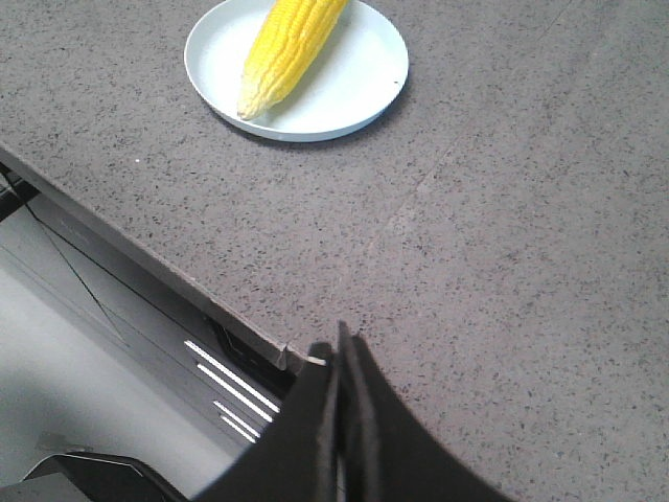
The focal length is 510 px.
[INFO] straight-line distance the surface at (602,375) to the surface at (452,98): 246mm
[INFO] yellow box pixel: yellow box not visible
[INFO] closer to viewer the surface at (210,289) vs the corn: the surface at (210,289)
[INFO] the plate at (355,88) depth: 434mm
